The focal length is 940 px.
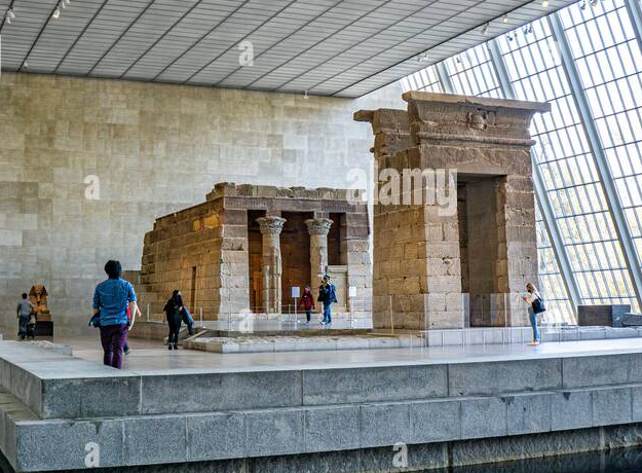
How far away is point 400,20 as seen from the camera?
3257cm

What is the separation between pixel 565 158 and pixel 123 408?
28.5m

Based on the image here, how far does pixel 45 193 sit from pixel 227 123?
8181mm

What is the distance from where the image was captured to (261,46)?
117ft

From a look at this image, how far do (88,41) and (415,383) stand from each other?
2777 centimetres

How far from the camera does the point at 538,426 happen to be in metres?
10.5

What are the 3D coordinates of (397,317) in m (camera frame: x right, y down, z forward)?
(1.54, 1.62, 18.83)

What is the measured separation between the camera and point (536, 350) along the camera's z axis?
14.3m

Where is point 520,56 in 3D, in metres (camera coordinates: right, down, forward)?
(7.76, -7.02, 35.96)

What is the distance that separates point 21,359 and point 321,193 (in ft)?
61.4

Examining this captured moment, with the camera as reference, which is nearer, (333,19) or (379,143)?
(379,143)

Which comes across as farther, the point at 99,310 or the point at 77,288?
the point at 77,288

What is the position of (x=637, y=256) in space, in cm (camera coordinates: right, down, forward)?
(1120, 71, 3237)

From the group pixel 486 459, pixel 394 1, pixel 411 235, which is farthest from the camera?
pixel 394 1

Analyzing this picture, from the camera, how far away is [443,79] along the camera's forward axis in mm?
41742

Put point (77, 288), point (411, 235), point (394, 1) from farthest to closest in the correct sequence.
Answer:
point (77, 288)
point (394, 1)
point (411, 235)

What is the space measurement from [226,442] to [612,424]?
4771 mm

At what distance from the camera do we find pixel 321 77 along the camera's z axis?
40.5 m

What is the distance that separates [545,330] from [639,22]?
14430 mm

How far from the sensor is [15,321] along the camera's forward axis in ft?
121

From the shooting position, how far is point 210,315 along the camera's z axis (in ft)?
93.9

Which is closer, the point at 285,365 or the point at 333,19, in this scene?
the point at 285,365

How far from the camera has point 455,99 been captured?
18803 mm
